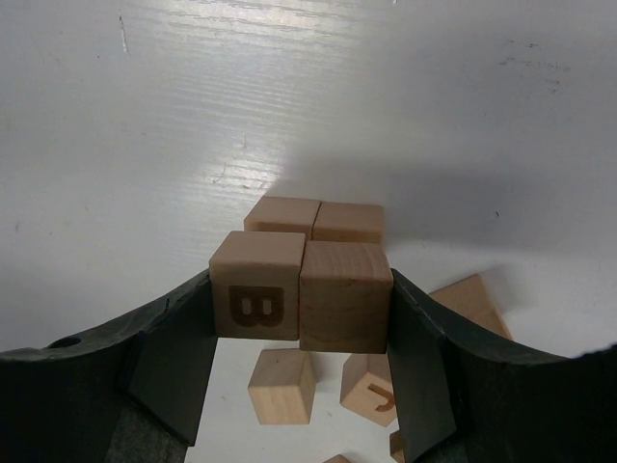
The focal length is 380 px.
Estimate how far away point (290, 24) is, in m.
0.15
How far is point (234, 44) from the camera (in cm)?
16.0
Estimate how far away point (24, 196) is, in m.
0.21
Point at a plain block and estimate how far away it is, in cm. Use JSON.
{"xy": [345, 222], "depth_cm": 16.3}
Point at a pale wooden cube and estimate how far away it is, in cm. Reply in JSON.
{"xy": [281, 386], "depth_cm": 20.1}
